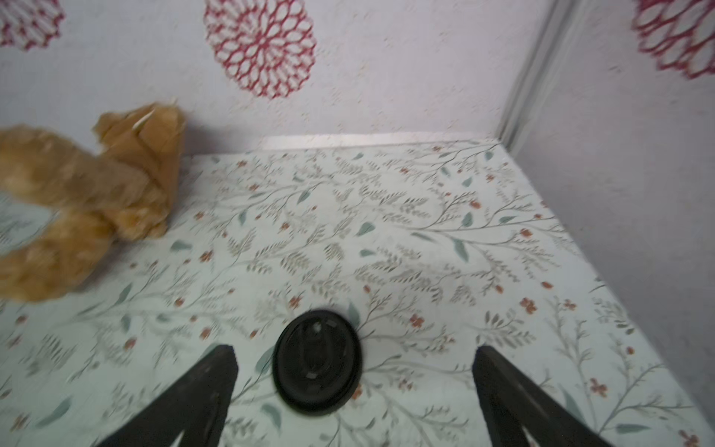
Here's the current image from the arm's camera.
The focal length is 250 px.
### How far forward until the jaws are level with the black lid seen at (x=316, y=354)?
10.1 cm

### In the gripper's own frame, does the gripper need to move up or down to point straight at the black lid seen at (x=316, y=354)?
down

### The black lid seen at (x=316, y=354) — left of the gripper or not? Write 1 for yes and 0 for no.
1

